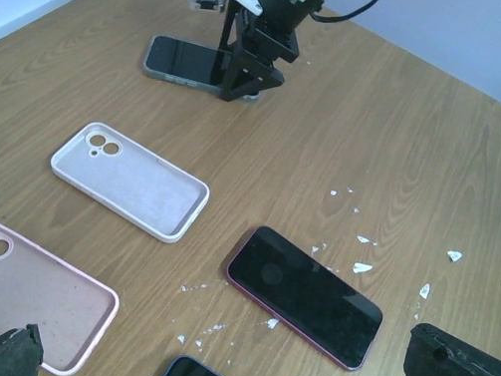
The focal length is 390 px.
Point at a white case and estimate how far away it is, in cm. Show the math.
Location: (107, 166)
Edge pixels: (69, 141), (194, 219)
Span in the image = sqrt((194 - 69)**2 + (219 - 141)**2) = 147 px
Real span ~ 15.4 cm
Distance = focal length * real span / span in the image = 390 * 15.4 / 147 = 40.9 cm
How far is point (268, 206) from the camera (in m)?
0.415
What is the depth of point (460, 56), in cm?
64.0
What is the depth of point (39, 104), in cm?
42.6
